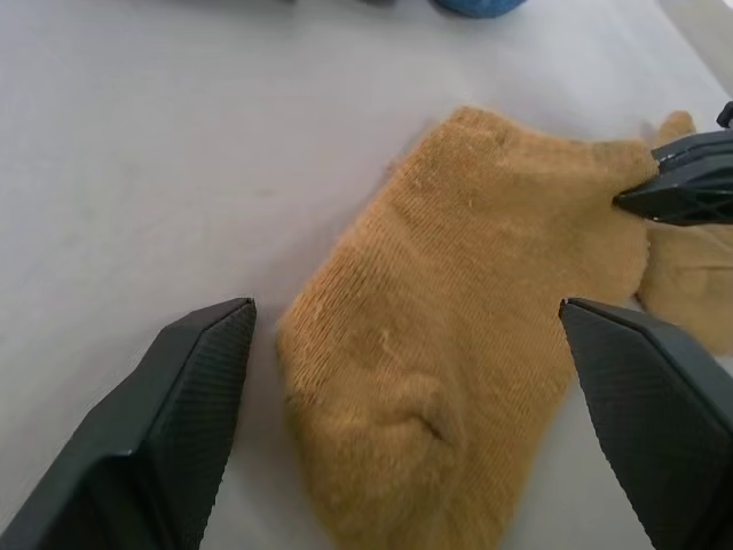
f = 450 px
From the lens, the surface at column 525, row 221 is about 0.142 meters away.
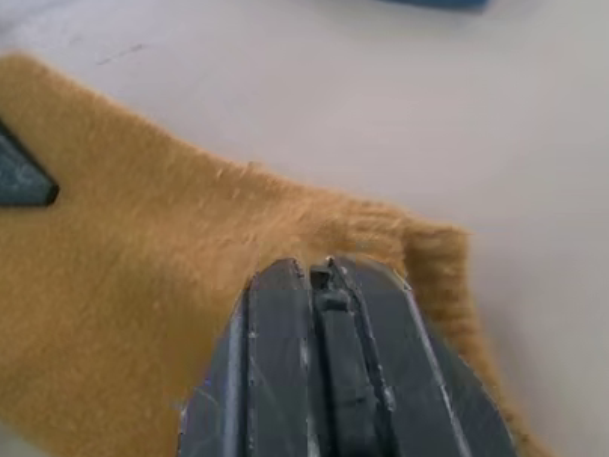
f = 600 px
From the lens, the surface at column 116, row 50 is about 0.205 meters away.
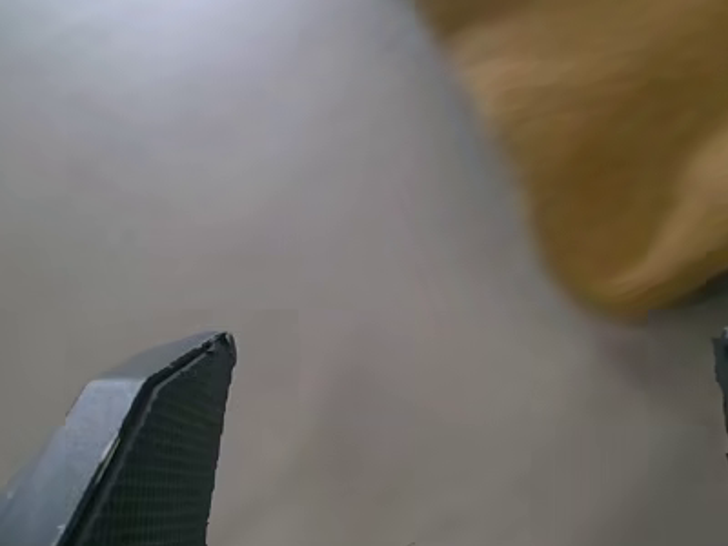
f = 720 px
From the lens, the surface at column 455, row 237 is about 0.148 meters away.
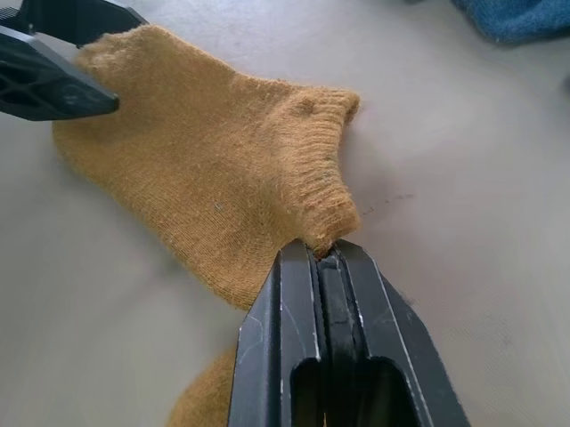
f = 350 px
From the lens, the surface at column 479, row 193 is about 0.118 meters away.
